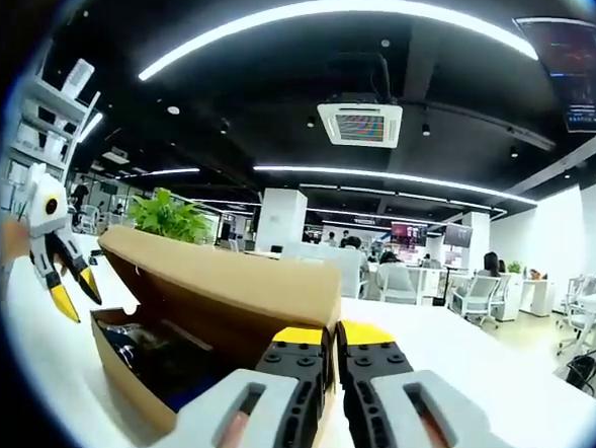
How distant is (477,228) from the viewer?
13.907 feet

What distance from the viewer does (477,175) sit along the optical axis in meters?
2.980

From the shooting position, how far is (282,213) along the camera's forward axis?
5191 millimetres

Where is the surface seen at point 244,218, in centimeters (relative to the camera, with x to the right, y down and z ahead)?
(-139.5, -14.3, 542.2)

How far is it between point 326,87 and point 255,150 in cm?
204.0

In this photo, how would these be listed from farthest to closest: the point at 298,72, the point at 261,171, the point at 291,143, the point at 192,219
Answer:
1. the point at 261,171
2. the point at 291,143
3. the point at 298,72
4. the point at 192,219

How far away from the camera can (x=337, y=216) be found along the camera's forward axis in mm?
5596

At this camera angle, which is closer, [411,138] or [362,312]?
[362,312]

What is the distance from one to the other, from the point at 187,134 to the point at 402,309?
4124 millimetres

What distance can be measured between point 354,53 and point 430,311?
7.129 feet

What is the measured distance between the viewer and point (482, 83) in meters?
1.278

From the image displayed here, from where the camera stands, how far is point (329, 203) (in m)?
5.568

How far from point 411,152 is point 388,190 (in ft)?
6.083

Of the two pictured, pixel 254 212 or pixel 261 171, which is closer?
pixel 261 171

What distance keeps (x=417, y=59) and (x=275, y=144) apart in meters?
2.599

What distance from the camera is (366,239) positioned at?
5173mm

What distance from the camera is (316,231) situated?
548.1 cm

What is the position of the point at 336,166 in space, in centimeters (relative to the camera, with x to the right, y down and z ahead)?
(72.6, -110.3, 395.4)

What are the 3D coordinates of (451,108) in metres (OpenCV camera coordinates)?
(1.839, -1.446, 1.827)

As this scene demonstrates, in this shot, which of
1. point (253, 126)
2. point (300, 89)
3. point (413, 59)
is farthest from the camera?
point (253, 126)

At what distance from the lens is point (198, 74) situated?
1920 millimetres

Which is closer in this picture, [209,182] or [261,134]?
[261,134]

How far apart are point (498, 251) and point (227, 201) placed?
24.487ft
